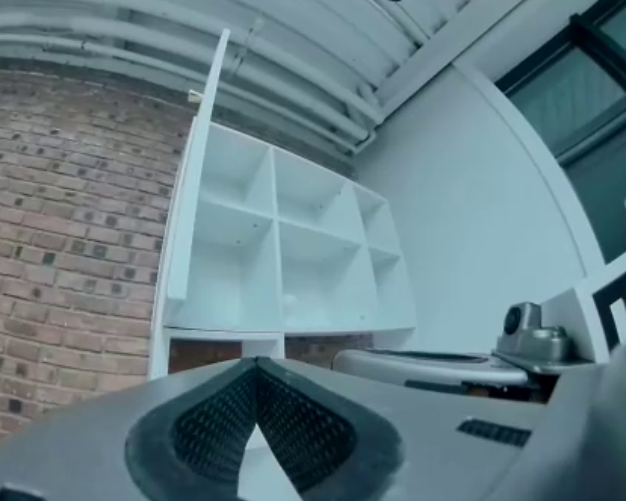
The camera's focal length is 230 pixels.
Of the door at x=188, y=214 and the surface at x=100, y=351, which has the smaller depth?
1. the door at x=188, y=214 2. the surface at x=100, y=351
1. the door at x=188, y=214
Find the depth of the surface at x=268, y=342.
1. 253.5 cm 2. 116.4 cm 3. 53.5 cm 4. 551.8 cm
3. 53.5 cm
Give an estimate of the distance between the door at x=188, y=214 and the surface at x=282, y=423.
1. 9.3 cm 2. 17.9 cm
2. 17.9 cm
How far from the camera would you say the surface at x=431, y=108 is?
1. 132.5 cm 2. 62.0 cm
1. 132.5 cm
